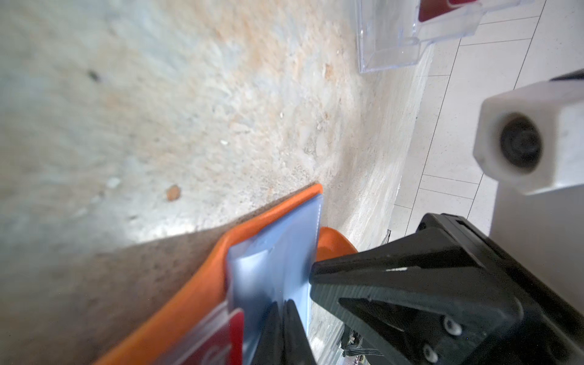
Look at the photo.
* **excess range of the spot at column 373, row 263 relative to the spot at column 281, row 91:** 1.5 inches
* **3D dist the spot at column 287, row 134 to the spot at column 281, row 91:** 0.6 inches
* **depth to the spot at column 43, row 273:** 1.4 inches
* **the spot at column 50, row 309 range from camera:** 1.4 inches
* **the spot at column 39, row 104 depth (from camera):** 1.2 inches
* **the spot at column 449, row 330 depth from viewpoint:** 3.7 inches
